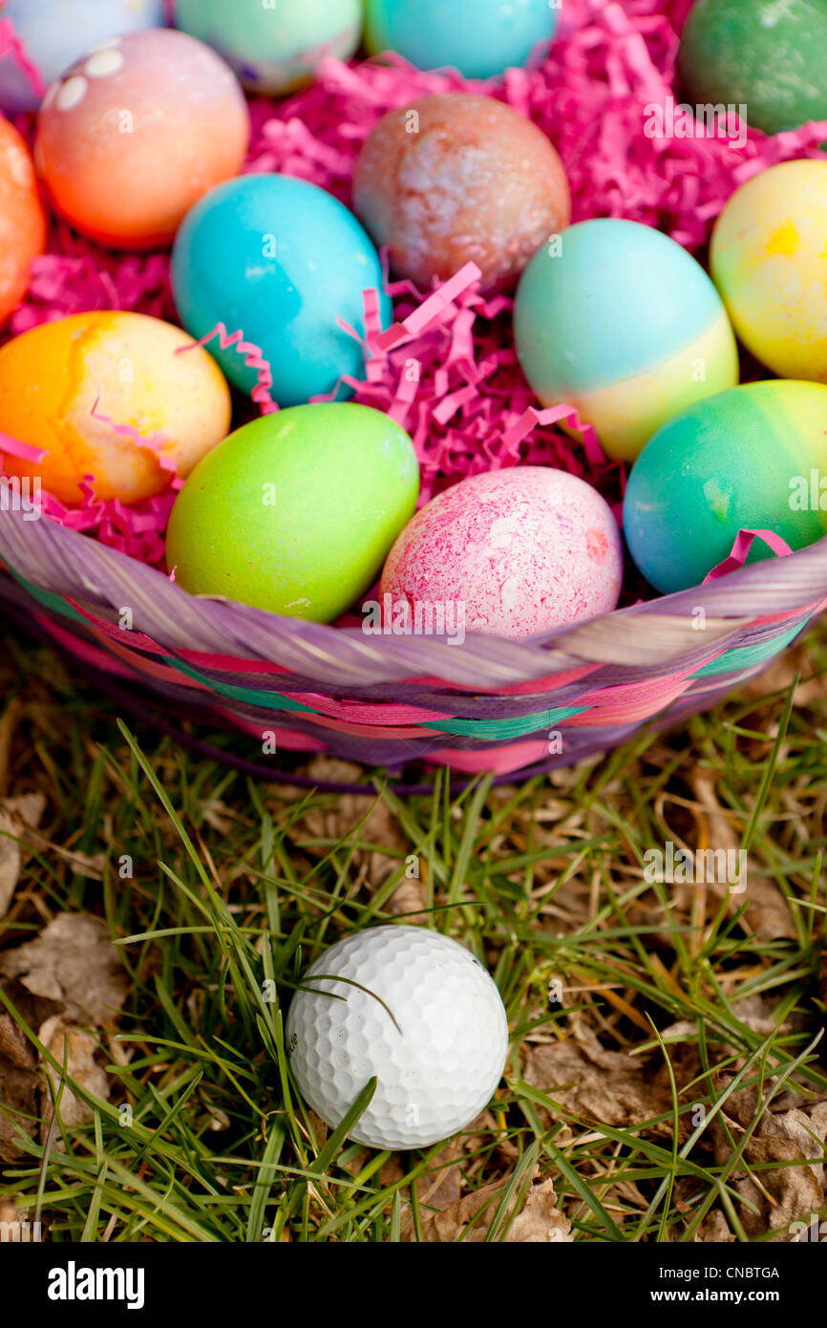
### Camera distance of the pink speckled easter egg at x=511, y=551? Report lengths in cm. Digits only.
26.9

### How do the white golf ball and the red easter egg at x=459, y=189 compare, which is closer to the camera?
white golf ball

### Report the depth value at the blue easter egg at x=623, y=330. Report lengths in cm. Digits only.
29.3

### At what distance from the camera does the orange easter egg at x=141, y=135 appear? Report lengths in cm. Digits only.
31.1

### I want to know how far the point at x=667, y=971 is from the white golf ball at x=398, y=1035. Report lengths in cm. Digits only.
8.0

### Kindly provide the distance between the orange easter egg at x=141, y=135 and the pink speckled easter egg at x=511, y=551. Report lengths in cm. Digits only.
13.4

